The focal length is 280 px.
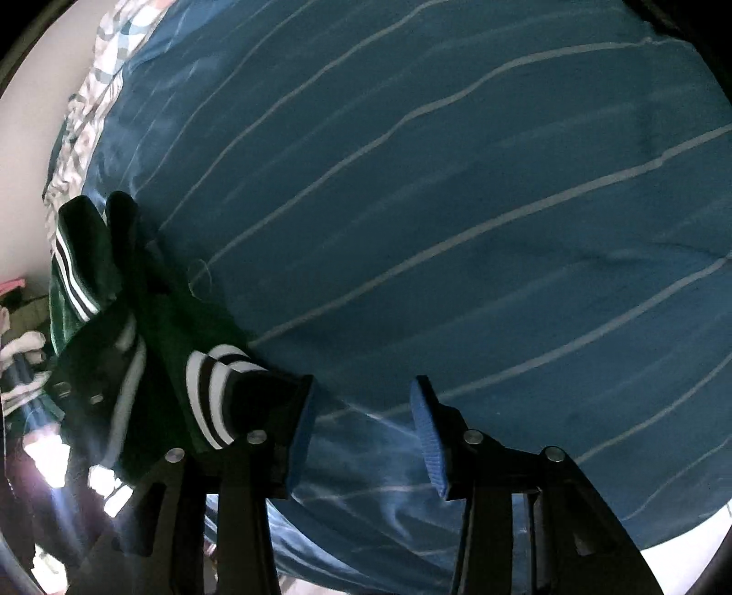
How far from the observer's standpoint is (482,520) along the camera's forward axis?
4.9 centimetres

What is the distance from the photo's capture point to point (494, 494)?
0.056 metres

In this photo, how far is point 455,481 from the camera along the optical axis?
6.7cm

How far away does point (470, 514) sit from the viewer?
0.051 meters

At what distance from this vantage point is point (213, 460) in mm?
68

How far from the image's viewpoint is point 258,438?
7.6cm

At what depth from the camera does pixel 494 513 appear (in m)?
0.050

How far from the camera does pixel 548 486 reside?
0.055 m

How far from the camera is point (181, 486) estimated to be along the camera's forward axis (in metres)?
0.052
